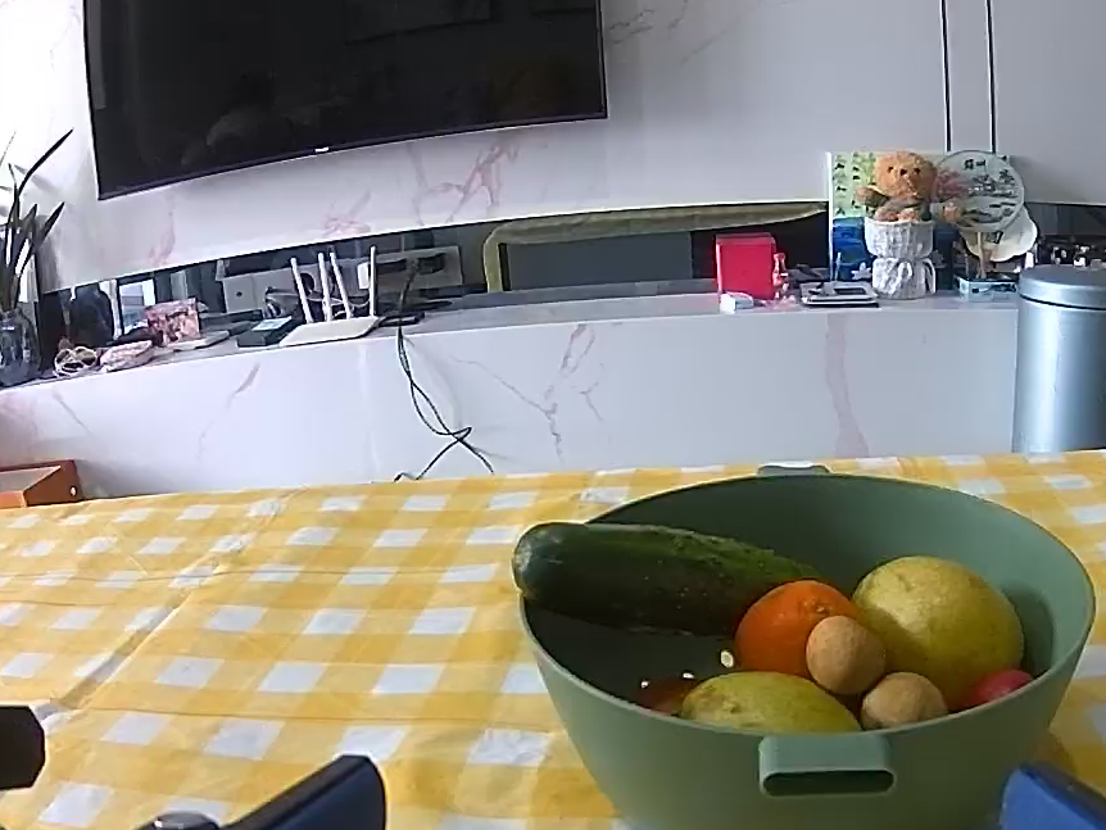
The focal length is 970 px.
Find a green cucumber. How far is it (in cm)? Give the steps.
Location: (651, 579)
Endpoints: (660, 631), (668, 527)
Size in the image = sqrt((668 - 660)**2 + (631 - 527)**2) = 104 px
Actual size ~ 3.6 cm
Depth = focal length * actual size / size in the image = 970 * 3.6 / 104 = 33.6 cm
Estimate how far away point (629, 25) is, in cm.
178.1
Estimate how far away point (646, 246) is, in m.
1.984
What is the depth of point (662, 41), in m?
1.796
